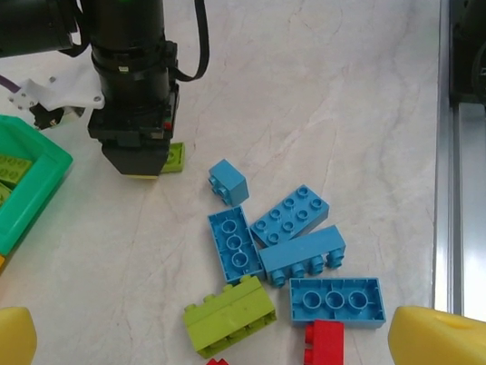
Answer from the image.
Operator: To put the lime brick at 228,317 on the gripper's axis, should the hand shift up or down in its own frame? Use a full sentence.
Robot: For pointing at the lime brick at 228,317, the required vertical shift in the end effector's frame is down.
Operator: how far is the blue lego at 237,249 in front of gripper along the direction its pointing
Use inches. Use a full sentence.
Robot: The forward distance from the fingertips along the tool axis to the blue lego at 237,249 is 6.9 in.
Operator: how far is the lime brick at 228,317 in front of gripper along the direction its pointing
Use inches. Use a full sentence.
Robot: The forward distance from the fingertips along the tool axis to the lime brick at 228,317 is 4.8 in.
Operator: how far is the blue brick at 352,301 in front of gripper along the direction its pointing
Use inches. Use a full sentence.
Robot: The forward distance from the fingertips along the tool axis to the blue brick at 352,301 is 5.1 in.
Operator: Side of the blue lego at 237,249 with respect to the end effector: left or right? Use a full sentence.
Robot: Horizontally, the blue lego at 237,249 is offset from the gripper to the right.
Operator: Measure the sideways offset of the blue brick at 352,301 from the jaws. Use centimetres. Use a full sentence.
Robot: To line the gripper up with the blue brick at 352,301, it needs to move 10.4 cm right.
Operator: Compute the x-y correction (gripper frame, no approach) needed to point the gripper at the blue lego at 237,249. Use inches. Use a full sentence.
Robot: To line the gripper up with the blue lego at 237,249 in its own frame, it should move 0.9 in right and 3.9 in down.
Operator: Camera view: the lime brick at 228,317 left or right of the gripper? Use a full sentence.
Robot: To bring the tool in line with the lime brick at 228,317, nudge it right.
